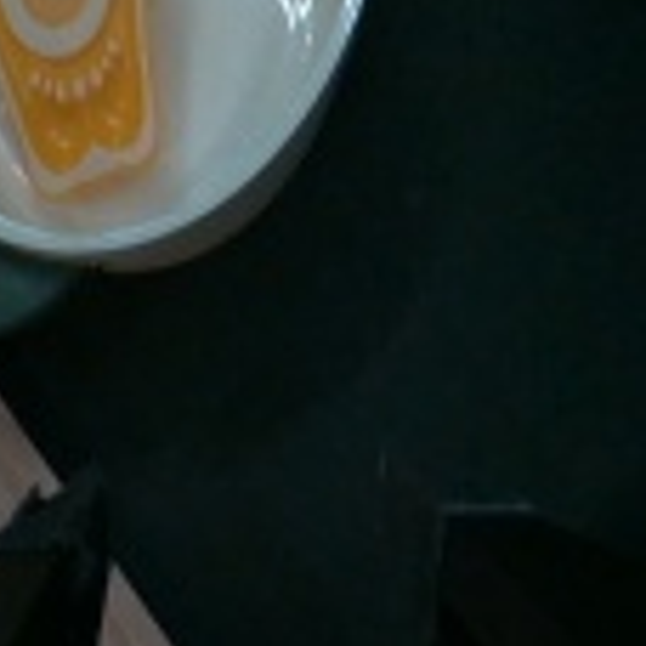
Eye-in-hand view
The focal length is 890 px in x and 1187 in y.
the surface at <552, 631> distance from lens: 9.6 centimetres
real distance the surface at <592, 31> to the surface at <269, 189>: 8.5 centimetres
dist the surface at <552, 631> to the surface at <291, 575>: 11.2 centimetres
estimated 3D distance, the surface at <218, 155> to the surface at <25, 439>: 6.7 centimetres
the surface at <218, 155> depth from viewpoint: 20.6 centimetres
the surface at <269, 189> z distance from camera: 18.4 centimetres
